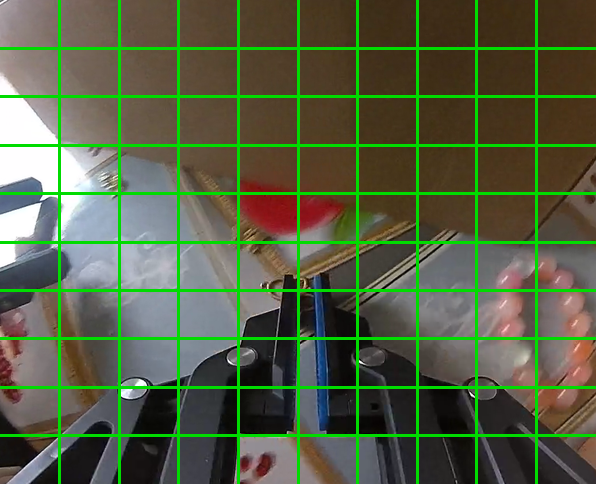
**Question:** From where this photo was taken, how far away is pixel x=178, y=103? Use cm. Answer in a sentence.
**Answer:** It's about 11.3cm away.

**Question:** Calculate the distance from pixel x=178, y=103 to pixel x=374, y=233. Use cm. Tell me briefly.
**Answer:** Close to 8.8cm.

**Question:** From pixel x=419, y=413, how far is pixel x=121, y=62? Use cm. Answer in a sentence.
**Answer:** My estimate is 13.5cm.

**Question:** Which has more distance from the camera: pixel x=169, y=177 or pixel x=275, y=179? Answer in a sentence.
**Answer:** Pixel x=169, y=177 is further.

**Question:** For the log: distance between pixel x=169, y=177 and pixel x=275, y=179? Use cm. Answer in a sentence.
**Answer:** It comes to 6.0cm.

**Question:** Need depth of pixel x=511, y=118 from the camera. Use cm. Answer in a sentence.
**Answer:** That's 6.9cm.

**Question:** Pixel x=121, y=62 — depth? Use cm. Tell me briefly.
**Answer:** About 10.0cm.

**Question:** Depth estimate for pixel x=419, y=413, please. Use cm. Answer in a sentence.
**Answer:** The depth is 6.5cm.

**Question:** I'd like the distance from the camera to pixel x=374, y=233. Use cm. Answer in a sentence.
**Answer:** I'd estimate 13.6cm.

